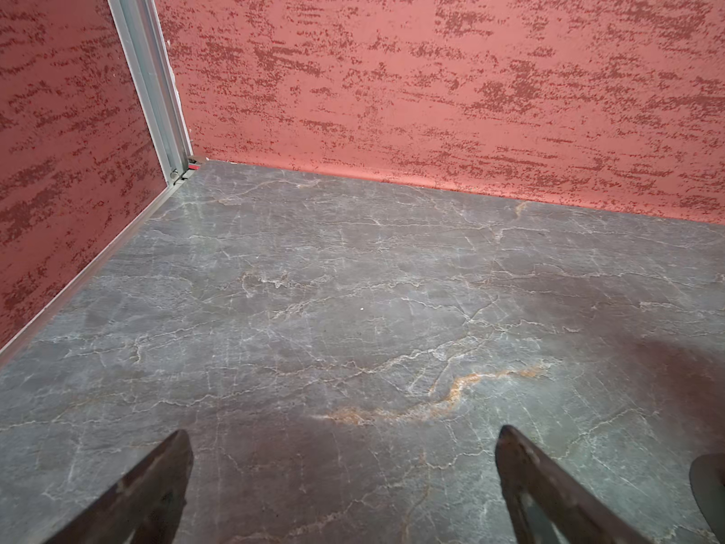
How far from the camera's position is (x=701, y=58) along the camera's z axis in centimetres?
34.3

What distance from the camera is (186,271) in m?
0.267

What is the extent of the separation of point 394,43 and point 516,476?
39.0cm

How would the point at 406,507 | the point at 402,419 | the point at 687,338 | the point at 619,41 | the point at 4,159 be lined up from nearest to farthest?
the point at 406,507 < the point at 402,419 < the point at 4,159 < the point at 687,338 < the point at 619,41

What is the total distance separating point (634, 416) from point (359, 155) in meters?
0.375

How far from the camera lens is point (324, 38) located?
0.345 m

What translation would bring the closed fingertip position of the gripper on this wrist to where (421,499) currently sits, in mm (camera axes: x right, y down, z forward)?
(39, 66, 77)

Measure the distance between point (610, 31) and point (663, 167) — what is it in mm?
191

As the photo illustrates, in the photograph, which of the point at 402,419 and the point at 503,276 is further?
the point at 503,276

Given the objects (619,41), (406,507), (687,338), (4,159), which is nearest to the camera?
(406,507)

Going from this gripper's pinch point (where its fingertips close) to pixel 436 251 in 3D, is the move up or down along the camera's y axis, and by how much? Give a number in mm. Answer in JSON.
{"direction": "up", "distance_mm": 70}

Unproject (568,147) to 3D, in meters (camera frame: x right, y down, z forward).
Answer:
(0.261, -0.149, 0.408)

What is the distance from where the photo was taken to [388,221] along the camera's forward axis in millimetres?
354

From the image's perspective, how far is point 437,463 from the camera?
185mm

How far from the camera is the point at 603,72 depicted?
354 mm

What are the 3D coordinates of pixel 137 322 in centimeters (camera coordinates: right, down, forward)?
(-17.3, 3.6, 22.4)

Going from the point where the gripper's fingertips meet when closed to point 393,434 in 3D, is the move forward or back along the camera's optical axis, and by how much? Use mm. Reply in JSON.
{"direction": "forward", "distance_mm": 99}

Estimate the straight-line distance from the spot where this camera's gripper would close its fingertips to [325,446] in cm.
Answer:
10.1

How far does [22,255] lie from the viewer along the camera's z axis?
25.2 centimetres

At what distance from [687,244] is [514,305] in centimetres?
27.4

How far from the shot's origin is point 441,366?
231 mm

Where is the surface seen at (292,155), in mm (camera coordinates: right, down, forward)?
(-102, -157, 438)

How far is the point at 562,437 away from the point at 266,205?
0.330m

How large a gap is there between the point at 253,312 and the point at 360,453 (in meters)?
0.127

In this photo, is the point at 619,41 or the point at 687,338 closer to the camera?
the point at 687,338

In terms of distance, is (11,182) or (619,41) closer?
(11,182)

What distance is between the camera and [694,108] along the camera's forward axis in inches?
14.69
